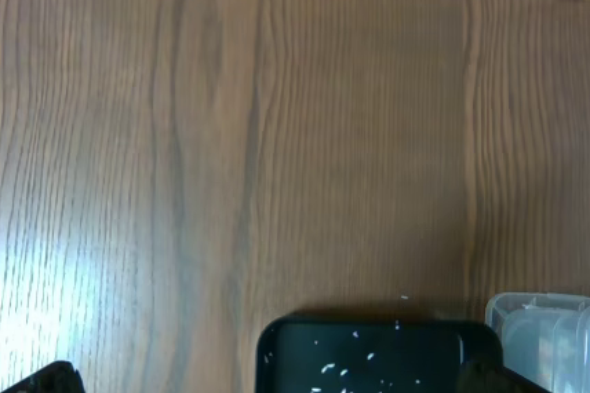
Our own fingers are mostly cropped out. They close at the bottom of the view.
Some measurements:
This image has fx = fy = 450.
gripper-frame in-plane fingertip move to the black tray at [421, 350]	right 5.1 in; down 7.2 in
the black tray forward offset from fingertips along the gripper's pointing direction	8.5 in
